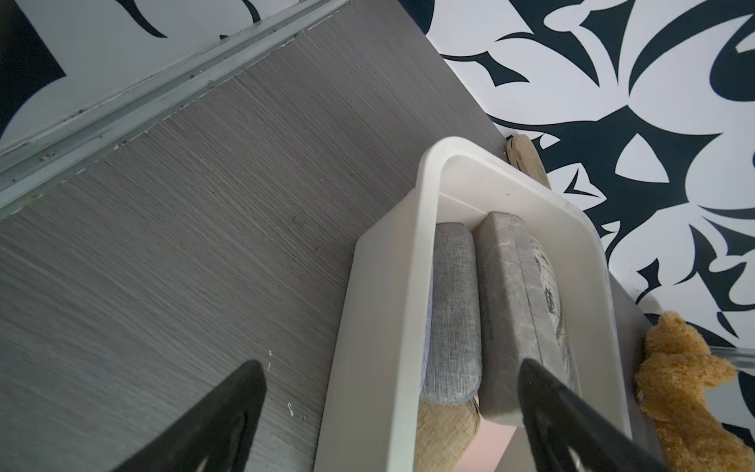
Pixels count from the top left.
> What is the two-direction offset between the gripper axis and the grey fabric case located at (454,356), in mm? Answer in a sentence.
Shift 52 mm to the right and 81 mm down.
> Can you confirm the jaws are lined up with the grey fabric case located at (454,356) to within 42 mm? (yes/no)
No.
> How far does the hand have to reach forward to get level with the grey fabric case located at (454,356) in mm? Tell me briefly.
72 mm in the pointing direction.
